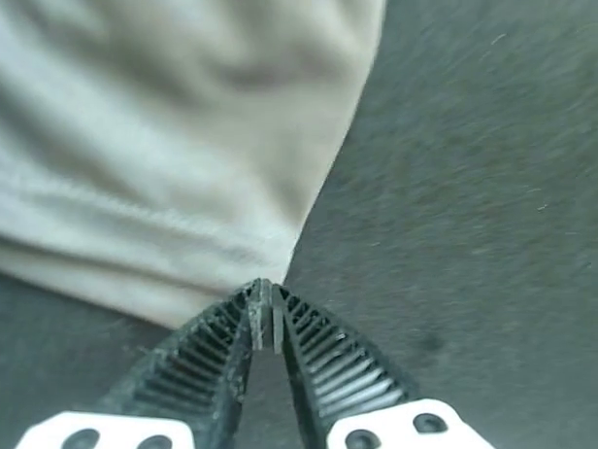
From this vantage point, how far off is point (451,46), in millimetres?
150 mm

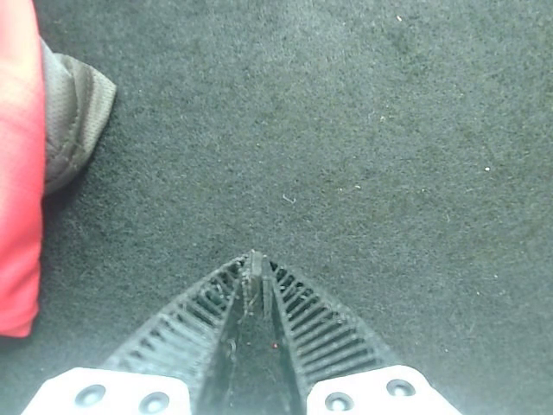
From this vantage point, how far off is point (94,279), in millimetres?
150 mm

